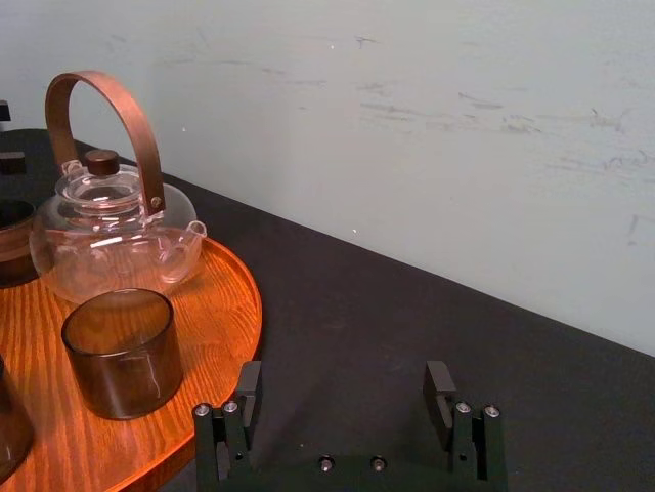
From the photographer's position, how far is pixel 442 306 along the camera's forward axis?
15.63 inches

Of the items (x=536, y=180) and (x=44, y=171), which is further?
(x=44, y=171)

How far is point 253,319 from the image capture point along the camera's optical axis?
0.354 metres

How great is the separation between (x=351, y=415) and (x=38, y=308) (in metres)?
0.284

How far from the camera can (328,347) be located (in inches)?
13.25

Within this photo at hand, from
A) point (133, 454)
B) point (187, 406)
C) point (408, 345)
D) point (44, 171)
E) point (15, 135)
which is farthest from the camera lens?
point (15, 135)

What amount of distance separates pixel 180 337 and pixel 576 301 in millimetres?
360

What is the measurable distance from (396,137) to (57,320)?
35.0 cm

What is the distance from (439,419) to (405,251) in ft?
1.025

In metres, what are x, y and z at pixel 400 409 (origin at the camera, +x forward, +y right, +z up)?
(0.289, 0.051, -0.113)

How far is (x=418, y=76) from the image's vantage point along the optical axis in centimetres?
36.9

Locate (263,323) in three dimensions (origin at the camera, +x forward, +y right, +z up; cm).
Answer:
(35.8, -5.9, -6.3)

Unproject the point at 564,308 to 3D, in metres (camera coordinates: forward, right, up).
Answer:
(0.387, 0.227, -0.054)

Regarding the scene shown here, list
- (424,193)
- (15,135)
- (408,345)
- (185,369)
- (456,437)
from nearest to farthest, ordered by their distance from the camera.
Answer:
(456,437)
(185,369)
(408,345)
(424,193)
(15,135)

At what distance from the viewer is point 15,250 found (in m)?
0.351

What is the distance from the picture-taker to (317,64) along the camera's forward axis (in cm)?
41.9

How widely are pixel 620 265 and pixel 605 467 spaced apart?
0.558 ft

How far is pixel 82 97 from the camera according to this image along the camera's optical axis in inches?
27.48

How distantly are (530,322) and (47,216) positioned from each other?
1.460 feet

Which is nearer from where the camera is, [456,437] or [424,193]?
[456,437]

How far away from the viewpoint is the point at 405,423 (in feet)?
0.915

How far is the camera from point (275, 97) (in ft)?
1.529

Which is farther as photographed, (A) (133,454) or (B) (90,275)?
(B) (90,275)
